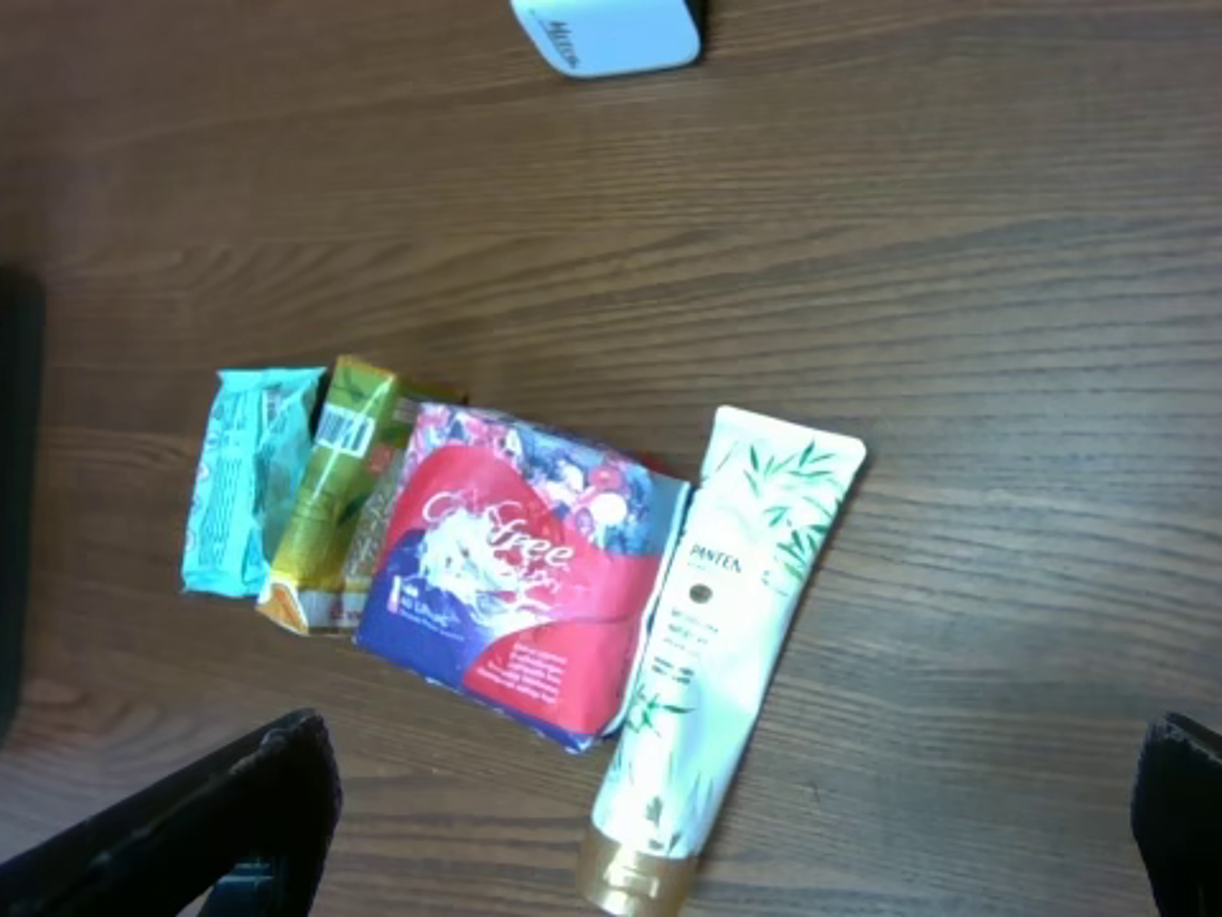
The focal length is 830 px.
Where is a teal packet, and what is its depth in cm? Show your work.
Location: (260, 441)
Edges: (225, 595), (273, 371)
Size in pixels = √((273 − 225)² + (595 − 371)²) = 229 px
Physical size ≈ 12.7 cm
Depth = focal length × physical size ÷ size in pixels = 830 × 12.7 ÷ 229 = 46.0 cm
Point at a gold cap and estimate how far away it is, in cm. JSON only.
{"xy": [632, 869], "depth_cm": 32.2}
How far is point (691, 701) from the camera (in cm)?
33.3
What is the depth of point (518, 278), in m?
0.45
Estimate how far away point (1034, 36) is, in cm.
36.9
